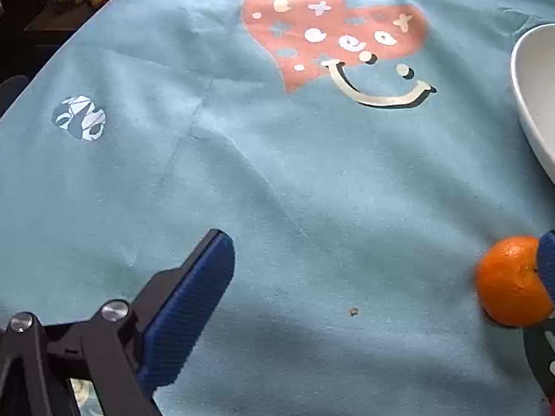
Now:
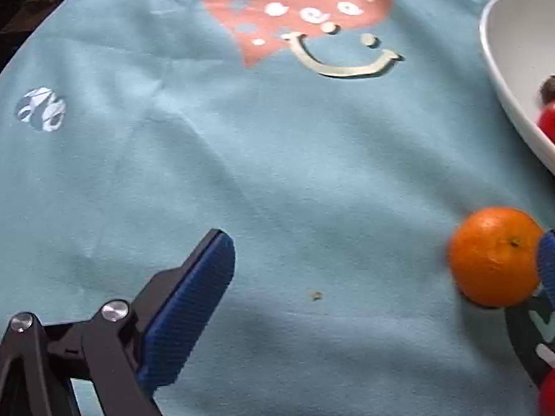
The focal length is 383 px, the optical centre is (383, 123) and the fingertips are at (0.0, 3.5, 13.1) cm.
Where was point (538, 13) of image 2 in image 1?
out of view
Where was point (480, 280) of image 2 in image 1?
[503, 302]
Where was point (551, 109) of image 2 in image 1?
out of view
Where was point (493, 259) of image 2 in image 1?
[518, 283]
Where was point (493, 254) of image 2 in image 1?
[517, 279]
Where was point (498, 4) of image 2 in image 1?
[526, 40]
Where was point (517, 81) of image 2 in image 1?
[542, 116]
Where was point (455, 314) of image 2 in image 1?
[478, 332]
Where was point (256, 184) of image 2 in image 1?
[297, 206]
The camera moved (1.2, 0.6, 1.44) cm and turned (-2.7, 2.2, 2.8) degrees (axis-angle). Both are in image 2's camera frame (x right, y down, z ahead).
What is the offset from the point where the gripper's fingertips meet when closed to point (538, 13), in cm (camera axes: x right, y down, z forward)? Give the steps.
Match in image 1: out of view, so can't triangulate
Depth ≈ 29.5 cm
Right of the camera ≈ 13.0 cm
Down from the camera ≈ -9.2 cm
Offset = (right, down, depth) - fingertips = (13.0, -9.2, 29.5) - (0.0, 3.5, 13.1) = (13.0, -12.7, 16.4) cm
Is that point where the fingertips would close? no
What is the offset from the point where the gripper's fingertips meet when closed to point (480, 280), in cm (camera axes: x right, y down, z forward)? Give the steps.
Match in image 1: (503, 302)
Lens distortion: too large to triangulate
Depth ≈ 14.1 cm
Right of the camera ≈ 3.9 cm
Down from the camera ≈ 6.3 cm
Offset = (right, down, depth) - fingertips = (3.9, 6.3, 14.1) - (0.0, 3.5, 13.1) = (3.9, 2.8, 1.0) cm
Is that point where the fingertips would close? no
